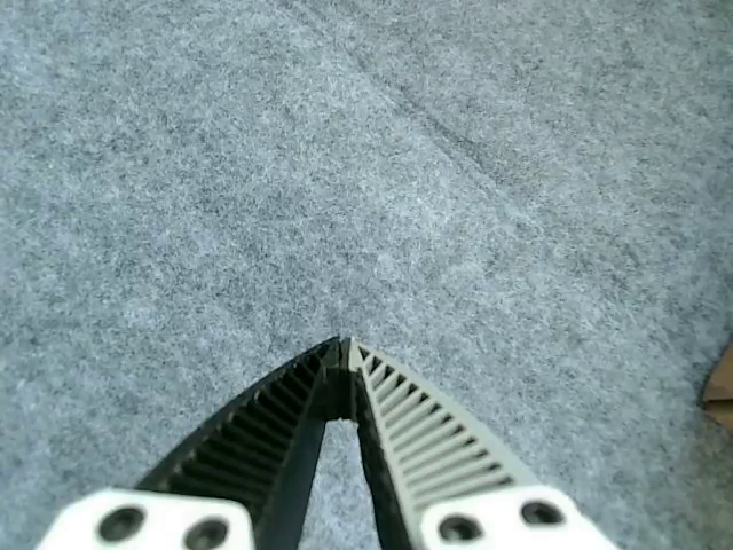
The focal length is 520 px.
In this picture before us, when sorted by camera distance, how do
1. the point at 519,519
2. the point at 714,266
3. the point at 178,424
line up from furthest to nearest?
the point at 714,266 > the point at 178,424 > the point at 519,519

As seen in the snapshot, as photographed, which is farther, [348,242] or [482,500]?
[348,242]

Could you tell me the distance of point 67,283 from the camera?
0.158 m

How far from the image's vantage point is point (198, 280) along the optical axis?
0.163 m

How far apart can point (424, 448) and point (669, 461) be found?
0.118 meters

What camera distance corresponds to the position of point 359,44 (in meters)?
0.195

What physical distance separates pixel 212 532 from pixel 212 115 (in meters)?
0.144

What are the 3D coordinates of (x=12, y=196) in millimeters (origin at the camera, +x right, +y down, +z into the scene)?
(-112, -24, 163)

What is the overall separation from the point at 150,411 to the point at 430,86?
0.481 feet

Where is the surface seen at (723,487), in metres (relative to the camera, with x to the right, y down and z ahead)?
(0.114, 0.069, 0.165)

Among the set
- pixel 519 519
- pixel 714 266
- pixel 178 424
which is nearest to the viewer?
pixel 519 519

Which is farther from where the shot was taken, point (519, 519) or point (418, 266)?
point (418, 266)

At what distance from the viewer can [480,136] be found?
0.625ft

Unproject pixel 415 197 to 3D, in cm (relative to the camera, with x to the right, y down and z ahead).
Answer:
(1.7, -2.6, 18.0)

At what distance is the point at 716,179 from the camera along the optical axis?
0.199 m

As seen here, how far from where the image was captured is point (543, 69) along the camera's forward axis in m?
0.203

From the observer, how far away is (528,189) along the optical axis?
18.7cm

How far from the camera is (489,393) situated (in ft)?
0.539

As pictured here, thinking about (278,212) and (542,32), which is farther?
(542,32)

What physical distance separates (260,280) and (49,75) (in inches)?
4.03

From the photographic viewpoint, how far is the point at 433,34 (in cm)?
20.1

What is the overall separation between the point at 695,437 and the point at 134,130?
0.211 metres

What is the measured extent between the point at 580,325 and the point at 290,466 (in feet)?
0.397
